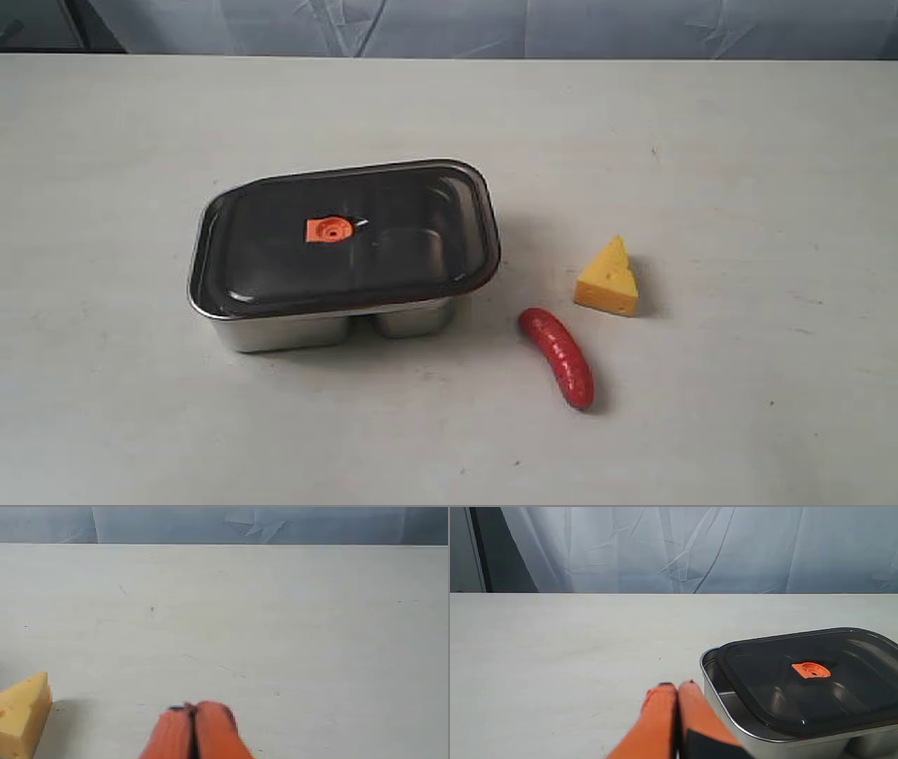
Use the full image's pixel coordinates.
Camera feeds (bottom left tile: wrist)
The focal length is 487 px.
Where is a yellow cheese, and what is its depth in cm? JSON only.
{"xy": [8, 717], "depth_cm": 35.2}
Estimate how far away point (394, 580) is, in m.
0.603
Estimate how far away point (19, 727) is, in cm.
34.5
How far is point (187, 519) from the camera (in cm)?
76.5
